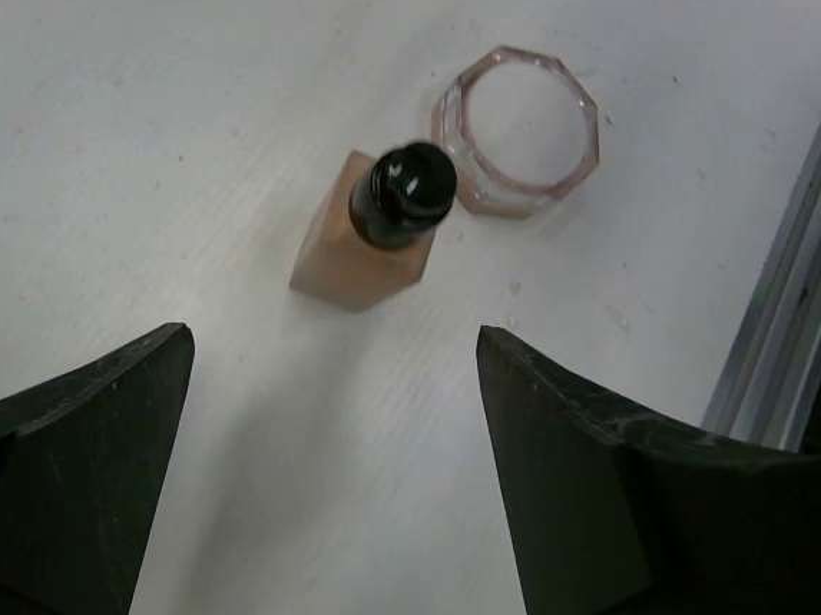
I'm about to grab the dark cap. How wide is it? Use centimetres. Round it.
2 centimeters.
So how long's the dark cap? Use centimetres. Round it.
3 centimeters.
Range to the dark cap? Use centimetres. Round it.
13 centimeters.
